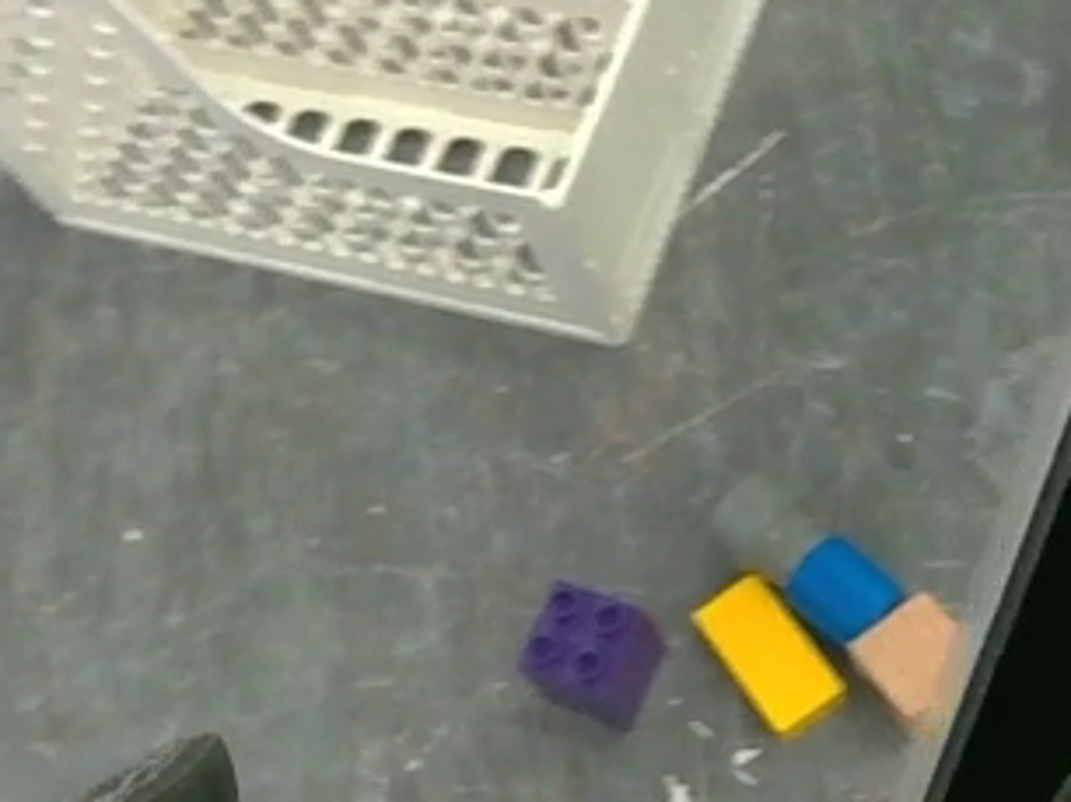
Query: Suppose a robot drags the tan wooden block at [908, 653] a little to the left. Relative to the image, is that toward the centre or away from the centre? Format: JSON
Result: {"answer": "toward the centre"}
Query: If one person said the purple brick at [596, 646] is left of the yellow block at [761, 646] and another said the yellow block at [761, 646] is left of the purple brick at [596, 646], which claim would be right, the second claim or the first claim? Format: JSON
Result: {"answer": "the first claim"}
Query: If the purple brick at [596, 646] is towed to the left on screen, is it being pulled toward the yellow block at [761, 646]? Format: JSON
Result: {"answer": "no"}
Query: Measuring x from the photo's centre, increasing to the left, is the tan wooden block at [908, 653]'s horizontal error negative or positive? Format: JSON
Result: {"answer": "negative"}
